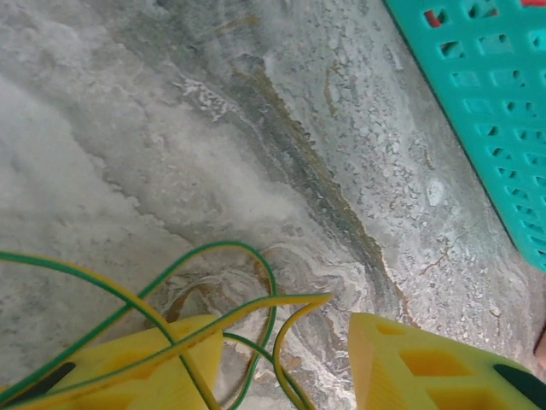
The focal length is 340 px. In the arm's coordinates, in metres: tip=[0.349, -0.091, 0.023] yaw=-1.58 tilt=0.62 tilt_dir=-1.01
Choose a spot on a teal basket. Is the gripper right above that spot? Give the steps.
Teal basket: pixel (479, 50)
Where the gripper would land: (265, 317)
Gap right in the image ≈ 0.049 m
Gap up in the image ≈ 0.076 m
Image right, in the arm's axes = (cos(yaw), sin(yaw)) = (cos(-1.58), sin(-1.58)) = (-0.009, -1.000)
Image up, in the arm's axes = (-sin(yaw), cos(yaw)) = (1.000, -0.009)
Move = gap right × image right + gap up × image up = 0.049 × (-0.009, -1.000) + 0.076 × (1.000, -0.009) = (0.076, -0.050) m
Goal = tip + move = (0.349, -0.091) + (0.076, -0.050) = (0.425, -0.141) m
Length of the move = √(0.076² + (-0.050)²) = 0.091 m
Lined up (within 0.02 m)? 0.091 ≥ 0.02, so no
